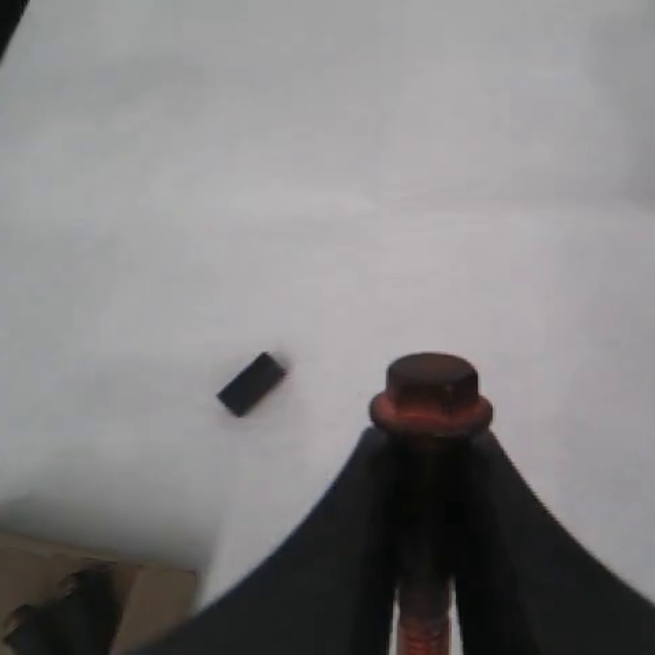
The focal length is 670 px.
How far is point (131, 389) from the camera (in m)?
0.345
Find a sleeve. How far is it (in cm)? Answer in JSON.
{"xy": [253, 384], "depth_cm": 32.2}
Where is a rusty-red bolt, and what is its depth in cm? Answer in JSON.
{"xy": [430, 396], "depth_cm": 9.9}
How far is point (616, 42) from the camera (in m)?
0.371
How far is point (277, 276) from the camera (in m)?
0.355
